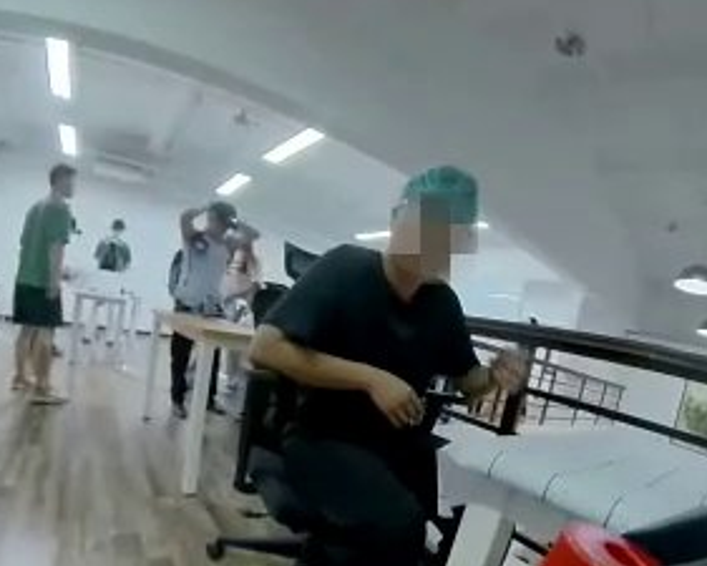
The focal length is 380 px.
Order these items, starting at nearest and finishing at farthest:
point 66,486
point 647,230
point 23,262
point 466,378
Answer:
point 466,378, point 66,486, point 23,262, point 647,230

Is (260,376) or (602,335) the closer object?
(260,376)

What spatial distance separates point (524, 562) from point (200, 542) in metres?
1.190

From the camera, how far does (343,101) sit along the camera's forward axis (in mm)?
2550

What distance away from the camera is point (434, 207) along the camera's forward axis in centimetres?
85.0

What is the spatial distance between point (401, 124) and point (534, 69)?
5.269 ft

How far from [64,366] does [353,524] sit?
3.856 m

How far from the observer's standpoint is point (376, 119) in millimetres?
2714

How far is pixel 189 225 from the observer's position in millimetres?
2526

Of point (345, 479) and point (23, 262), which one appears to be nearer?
point (345, 479)

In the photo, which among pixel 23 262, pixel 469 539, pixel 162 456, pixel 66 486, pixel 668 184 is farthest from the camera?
pixel 668 184

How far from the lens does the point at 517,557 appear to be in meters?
1.089

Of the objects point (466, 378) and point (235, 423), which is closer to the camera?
point (466, 378)

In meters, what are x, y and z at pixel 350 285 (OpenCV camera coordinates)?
(-0.005, 0.005, 0.834)

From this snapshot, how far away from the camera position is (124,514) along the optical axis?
3.633 ft

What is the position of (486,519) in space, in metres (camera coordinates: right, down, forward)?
(0.161, 0.270, 0.373)

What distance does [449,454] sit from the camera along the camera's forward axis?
1.307 feet

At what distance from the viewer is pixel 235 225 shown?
8.752ft

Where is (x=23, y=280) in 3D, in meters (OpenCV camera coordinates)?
(-2.222, -0.145, 2.153)

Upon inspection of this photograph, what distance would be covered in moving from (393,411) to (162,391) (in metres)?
2.927

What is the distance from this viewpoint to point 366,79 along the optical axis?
260.4 cm

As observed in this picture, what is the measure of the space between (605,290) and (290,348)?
5.793m

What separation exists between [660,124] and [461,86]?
2.067 metres
